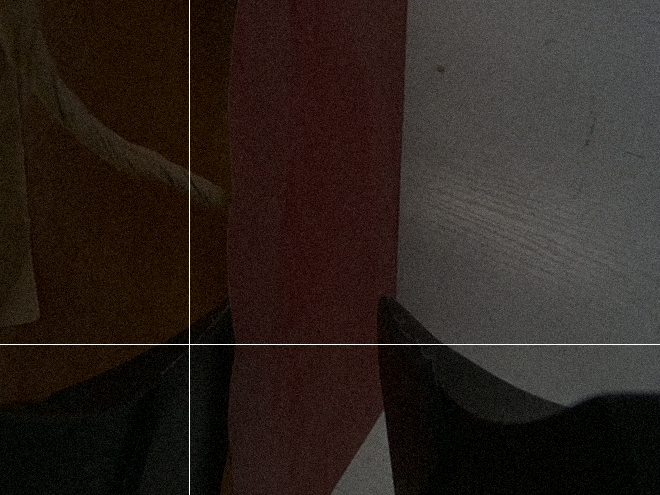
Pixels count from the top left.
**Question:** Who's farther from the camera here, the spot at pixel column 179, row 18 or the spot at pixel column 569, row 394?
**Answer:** The spot at pixel column 569, row 394

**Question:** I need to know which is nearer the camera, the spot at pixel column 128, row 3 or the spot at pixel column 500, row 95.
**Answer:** The spot at pixel column 128, row 3

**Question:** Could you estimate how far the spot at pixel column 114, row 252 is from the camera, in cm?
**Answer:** 22.8 centimetres

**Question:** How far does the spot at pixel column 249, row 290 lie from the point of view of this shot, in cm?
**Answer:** 11.7 centimetres

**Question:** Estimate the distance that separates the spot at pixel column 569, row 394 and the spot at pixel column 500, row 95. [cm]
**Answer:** 21.5 centimetres

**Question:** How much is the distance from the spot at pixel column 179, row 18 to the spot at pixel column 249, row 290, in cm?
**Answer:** 22.7 centimetres

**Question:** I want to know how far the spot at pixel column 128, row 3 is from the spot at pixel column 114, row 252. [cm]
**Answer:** 12.4 centimetres

